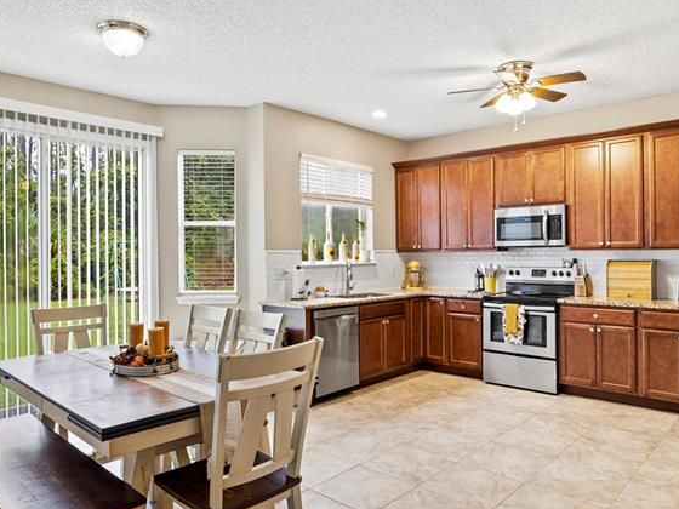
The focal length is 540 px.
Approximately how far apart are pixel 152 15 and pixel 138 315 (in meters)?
2.70

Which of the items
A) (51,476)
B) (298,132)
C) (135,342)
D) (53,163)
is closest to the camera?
(51,476)

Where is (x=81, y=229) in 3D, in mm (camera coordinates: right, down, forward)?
(-2157, -207, 4489)

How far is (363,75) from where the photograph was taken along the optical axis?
4281 millimetres

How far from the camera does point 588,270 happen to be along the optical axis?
5.47 meters

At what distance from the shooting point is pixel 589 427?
4.12 metres

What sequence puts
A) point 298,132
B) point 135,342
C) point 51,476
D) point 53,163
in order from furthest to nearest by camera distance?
point 298,132 → point 53,163 → point 135,342 → point 51,476

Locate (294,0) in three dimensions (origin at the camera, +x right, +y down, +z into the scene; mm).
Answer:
(-253, -1415, 2985)

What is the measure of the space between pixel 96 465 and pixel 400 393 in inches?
130

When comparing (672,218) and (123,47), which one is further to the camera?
(672,218)

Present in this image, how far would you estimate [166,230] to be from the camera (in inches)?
199

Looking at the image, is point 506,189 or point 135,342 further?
point 506,189

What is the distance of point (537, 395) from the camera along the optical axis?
503 centimetres

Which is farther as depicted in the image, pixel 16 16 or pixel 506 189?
pixel 506 189

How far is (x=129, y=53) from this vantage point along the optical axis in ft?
10.9

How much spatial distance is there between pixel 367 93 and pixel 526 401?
10.2 feet

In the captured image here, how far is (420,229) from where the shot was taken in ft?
21.2

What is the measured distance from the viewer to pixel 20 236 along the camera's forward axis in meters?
4.13

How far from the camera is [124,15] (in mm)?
3138

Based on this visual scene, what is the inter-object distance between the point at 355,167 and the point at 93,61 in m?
2.99

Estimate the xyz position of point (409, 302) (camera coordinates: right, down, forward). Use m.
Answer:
(0.77, 0.53, 5.88)

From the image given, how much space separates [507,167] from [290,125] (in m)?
2.35

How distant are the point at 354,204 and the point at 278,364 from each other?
424cm
